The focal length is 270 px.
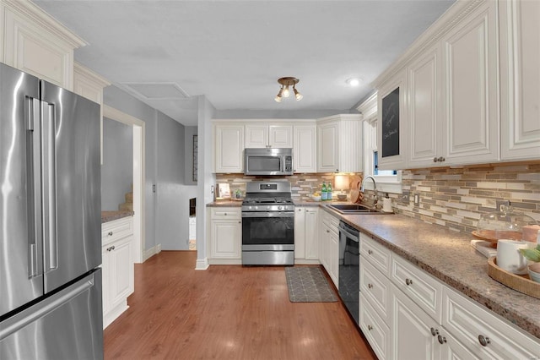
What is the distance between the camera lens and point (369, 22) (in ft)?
6.54

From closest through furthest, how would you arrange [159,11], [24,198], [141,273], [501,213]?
[24,198] < [501,213] < [159,11] < [141,273]

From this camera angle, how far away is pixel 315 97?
151 inches

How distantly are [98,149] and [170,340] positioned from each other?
1.57 meters

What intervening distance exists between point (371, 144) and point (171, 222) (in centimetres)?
383

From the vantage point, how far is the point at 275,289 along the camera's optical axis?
3.12m

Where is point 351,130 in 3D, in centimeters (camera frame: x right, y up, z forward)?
(122, 74, 401)

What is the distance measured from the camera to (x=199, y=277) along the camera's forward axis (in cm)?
352

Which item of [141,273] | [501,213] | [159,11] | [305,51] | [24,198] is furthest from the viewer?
[141,273]

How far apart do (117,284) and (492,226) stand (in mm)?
2861

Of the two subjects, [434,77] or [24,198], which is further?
[434,77]

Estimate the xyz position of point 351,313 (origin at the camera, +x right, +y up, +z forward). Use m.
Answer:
(0.73, -1.19, 2.41)

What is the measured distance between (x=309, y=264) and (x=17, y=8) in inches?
153

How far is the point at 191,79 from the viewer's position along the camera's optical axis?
317 cm

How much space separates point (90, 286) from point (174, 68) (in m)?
2.16

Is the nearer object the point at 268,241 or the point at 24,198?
the point at 24,198

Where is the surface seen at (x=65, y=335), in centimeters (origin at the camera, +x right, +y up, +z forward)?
(-110, -83, 144)

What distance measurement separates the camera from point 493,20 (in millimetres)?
1179

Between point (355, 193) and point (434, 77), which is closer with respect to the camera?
point (434, 77)

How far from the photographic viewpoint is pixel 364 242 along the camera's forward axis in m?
2.04

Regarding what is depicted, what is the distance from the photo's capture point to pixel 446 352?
1.07 metres

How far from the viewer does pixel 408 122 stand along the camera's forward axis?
1.95 meters

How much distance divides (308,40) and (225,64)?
91 cm
